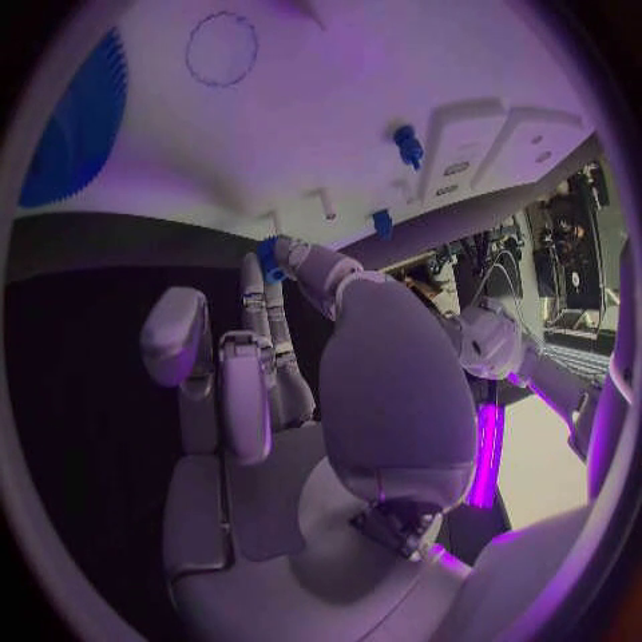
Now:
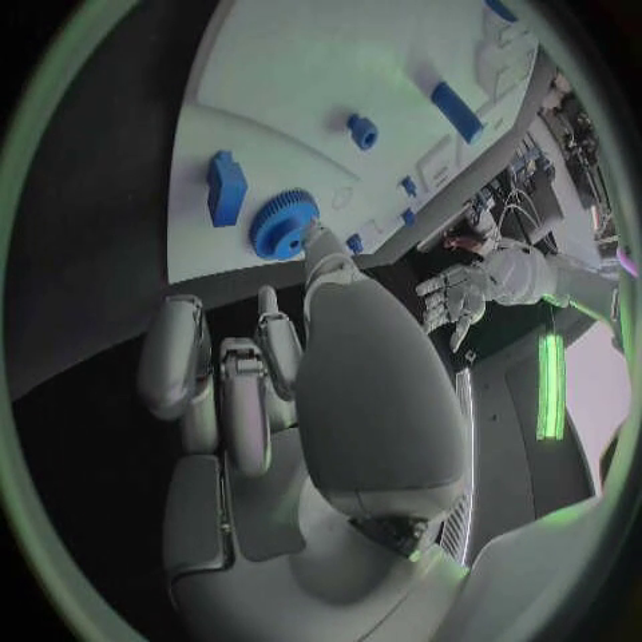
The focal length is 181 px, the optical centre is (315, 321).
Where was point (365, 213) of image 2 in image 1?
[308, 161]
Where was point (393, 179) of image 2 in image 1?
[385, 107]
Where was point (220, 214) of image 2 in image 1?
moved
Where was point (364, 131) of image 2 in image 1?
moved
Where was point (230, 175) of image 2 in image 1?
moved
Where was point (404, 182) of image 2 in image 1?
[402, 136]
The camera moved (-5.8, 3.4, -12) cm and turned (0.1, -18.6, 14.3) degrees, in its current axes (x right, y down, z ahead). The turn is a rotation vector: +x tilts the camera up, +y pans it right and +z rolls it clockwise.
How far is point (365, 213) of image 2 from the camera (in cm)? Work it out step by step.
Same point in image 1: (308, 161)
Lens distortion: too large to triangulate
Depth by eye ≈ 21.2 cm
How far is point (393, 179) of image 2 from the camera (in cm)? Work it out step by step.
Same point in image 1: (385, 107)
Lens distortion: too large to triangulate
Depth by eye ≈ 17.2 cm
